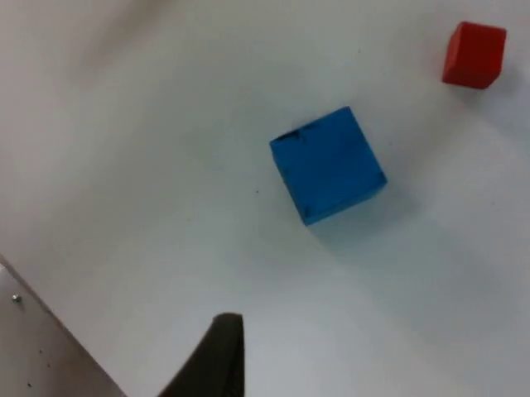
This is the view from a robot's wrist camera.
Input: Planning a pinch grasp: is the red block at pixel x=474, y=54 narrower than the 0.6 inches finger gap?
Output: no
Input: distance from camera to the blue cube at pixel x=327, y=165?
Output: 10.8 inches
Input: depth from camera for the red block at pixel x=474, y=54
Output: 11.9 inches
